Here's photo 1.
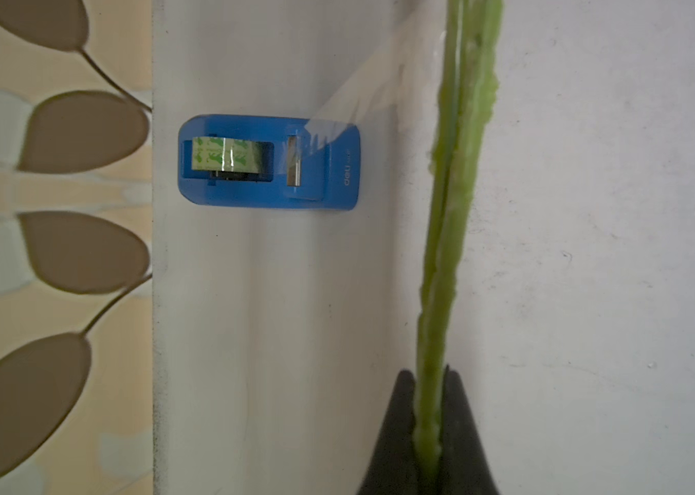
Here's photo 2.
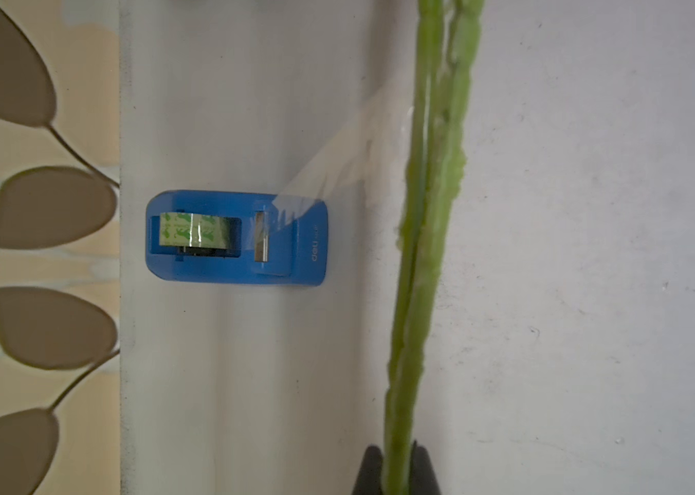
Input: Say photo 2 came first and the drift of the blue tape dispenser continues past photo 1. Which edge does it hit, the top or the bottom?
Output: The top
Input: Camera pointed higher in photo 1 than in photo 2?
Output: No
